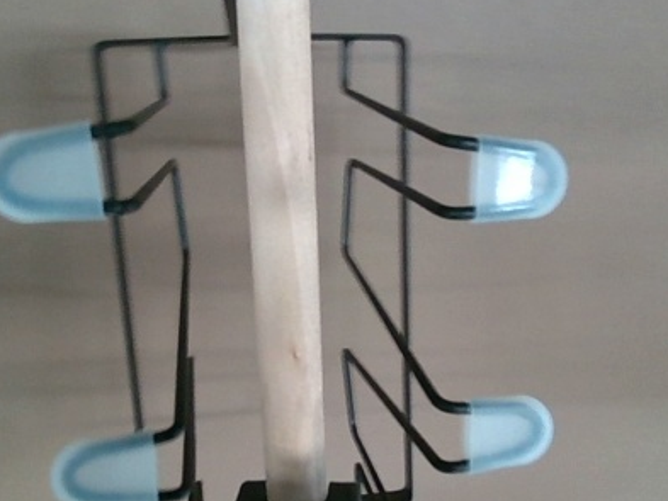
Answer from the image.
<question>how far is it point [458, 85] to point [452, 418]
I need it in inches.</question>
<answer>9.6</answer>
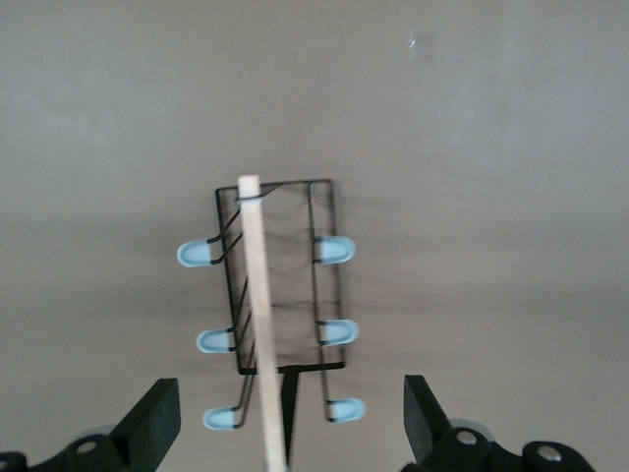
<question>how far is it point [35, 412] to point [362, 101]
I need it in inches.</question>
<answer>21.8</answer>
